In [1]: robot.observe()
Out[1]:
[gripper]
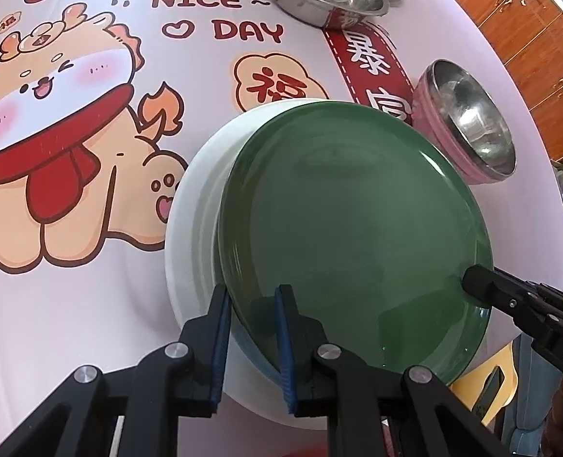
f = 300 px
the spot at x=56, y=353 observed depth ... 129 millimetres
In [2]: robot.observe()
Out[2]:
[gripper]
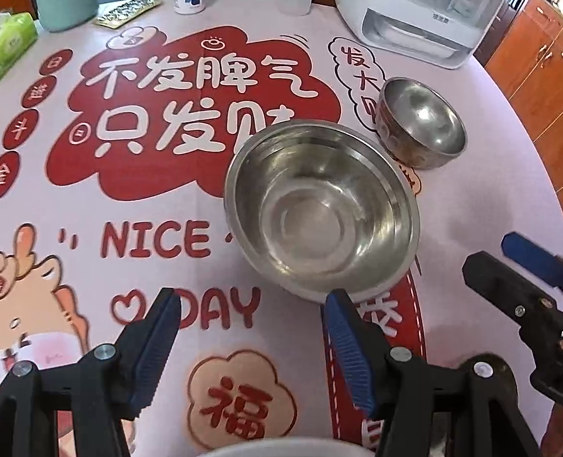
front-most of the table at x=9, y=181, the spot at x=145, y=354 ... the spot at x=145, y=354
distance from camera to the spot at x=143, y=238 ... 225 millimetres
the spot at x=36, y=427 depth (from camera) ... 40 millimetres
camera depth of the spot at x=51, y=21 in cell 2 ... 294 millimetres
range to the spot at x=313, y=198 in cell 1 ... 154 millimetres
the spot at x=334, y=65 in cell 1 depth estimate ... 255 millimetres
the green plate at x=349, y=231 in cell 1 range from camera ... 157 millimetres
